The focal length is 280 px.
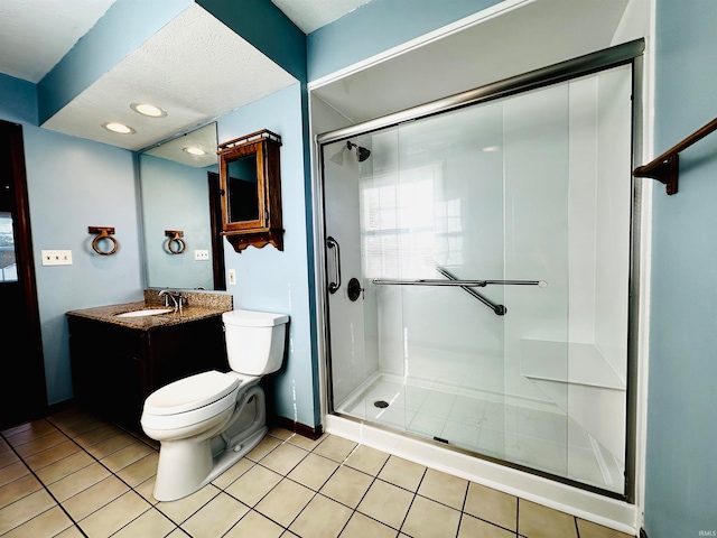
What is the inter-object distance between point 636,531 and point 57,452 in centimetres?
296

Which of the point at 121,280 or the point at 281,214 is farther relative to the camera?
the point at 121,280

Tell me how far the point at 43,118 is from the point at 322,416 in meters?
2.84

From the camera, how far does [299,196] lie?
168 cm

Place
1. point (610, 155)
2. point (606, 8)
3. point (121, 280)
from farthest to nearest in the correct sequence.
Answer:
point (121, 280)
point (610, 155)
point (606, 8)

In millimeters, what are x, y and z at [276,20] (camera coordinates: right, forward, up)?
(-429, 1448, 1293)

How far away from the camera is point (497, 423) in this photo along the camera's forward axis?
1.73 metres

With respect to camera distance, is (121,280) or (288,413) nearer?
(288,413)

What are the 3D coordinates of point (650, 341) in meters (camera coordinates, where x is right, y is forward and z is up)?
(1.08, 1.03, -0.27)

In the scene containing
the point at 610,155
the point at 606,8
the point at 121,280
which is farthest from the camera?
the point at 121,280

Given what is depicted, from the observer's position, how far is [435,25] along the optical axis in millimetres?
1296

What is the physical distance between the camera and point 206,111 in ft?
6.32

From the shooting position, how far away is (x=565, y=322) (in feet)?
5.98

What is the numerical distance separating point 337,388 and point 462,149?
191 cm

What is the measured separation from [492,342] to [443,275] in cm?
60

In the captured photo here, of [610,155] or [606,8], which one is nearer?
[606,8]

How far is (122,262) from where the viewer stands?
2.44m

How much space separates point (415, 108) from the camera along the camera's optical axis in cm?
144

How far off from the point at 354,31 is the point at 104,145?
2.30 metres

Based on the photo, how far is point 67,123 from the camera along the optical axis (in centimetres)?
199

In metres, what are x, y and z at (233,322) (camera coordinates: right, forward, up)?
(-0.78, 1.73, -0.33)

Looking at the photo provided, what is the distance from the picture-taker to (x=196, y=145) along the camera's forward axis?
7.19ft

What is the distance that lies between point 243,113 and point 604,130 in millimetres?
2203
